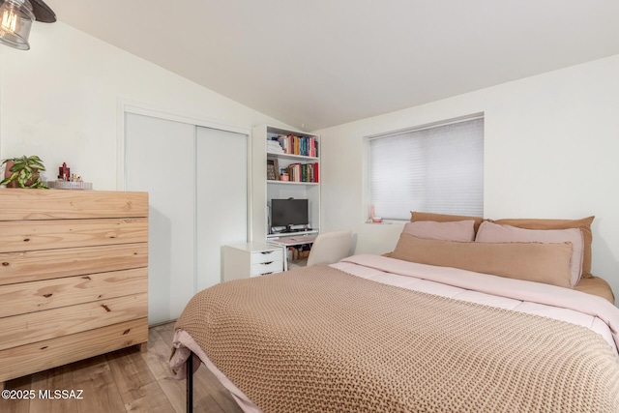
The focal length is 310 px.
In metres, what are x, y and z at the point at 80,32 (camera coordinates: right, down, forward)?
(-1.84, -1.40, 2.51)

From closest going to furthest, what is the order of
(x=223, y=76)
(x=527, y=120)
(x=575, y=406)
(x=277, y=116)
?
(x=575, y=406), (x=527, y=120), (x=223, y=76), (x=277, y=116)

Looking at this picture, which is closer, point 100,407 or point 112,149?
point 100,407

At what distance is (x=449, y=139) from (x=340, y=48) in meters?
1.35

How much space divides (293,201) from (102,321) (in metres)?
2.18

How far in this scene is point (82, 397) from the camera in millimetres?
1816

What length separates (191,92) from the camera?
3.11 metres

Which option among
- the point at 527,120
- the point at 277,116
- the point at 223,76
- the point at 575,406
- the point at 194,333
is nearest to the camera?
the point at 575,406

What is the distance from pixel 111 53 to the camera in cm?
266

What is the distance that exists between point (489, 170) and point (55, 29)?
3.57 metres

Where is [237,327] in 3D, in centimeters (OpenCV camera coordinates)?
(-29, 49, 126)

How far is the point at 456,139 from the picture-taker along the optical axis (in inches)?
113

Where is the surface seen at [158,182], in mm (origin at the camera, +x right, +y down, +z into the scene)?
(-1409, -225, 2910)

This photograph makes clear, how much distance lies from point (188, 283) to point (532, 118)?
3.28 m

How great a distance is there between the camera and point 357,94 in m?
2.90

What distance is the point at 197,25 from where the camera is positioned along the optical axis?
88.4 inches

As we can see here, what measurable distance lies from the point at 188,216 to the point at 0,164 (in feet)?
4.52

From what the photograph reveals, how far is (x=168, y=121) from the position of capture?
2.97 meters

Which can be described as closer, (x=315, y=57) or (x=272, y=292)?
(x=272, y=292)

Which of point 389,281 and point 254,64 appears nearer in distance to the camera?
point 389,281

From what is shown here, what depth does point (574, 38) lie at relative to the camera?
187 cm

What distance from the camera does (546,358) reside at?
898 millimetres

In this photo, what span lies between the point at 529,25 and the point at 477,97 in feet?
2.56
